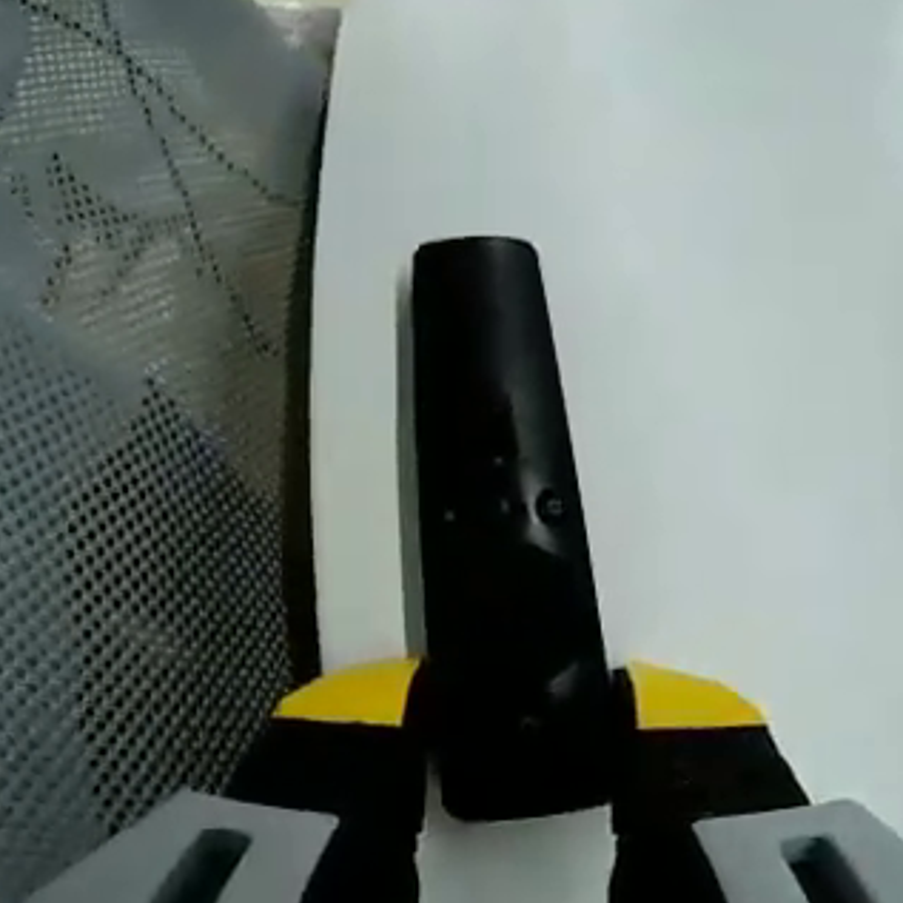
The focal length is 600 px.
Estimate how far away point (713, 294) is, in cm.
18.3
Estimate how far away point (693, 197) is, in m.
0.208
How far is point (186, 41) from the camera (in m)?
0.184
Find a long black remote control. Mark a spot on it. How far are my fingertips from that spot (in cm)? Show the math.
Where the fingertips would meet: at (566, 617), depth ≈ 12.8 cm
Long black remote control: at (514, 676), depth ≈ 10.5 cm
Ahead = object depth - fingertip depth = 10.5 - 12.8 = -2.3 cm
Right of the fingertips ≈ -1.2 cm
Down from the fingertips ≈ 0.3 cm
Total distance = √(ahead² + right² + down²) = √((-2.3)² + (-1.2)² + 0.3²) = 2.6 cm
